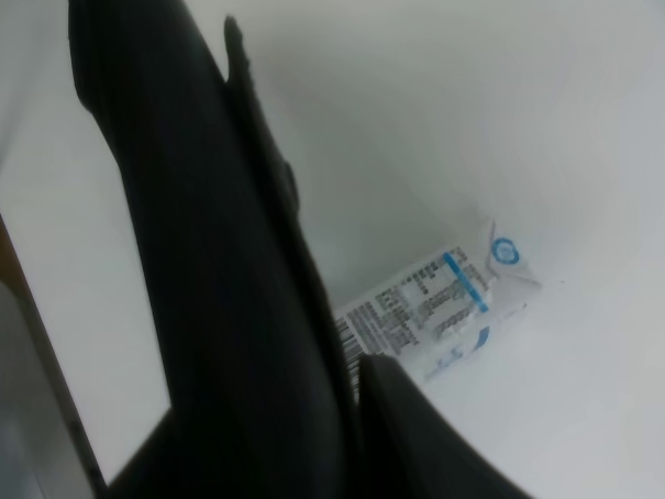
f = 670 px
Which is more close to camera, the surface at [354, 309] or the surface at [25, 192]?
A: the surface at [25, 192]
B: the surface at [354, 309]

B

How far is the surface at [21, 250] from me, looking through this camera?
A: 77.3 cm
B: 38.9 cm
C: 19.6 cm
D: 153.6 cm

B

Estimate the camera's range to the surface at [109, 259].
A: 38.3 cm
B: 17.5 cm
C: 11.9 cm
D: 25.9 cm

A

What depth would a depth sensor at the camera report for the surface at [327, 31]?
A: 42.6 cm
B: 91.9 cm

A

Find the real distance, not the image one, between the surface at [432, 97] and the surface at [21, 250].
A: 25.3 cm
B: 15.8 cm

A

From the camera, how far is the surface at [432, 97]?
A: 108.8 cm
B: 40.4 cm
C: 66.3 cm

B

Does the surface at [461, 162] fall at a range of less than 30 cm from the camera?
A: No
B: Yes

A

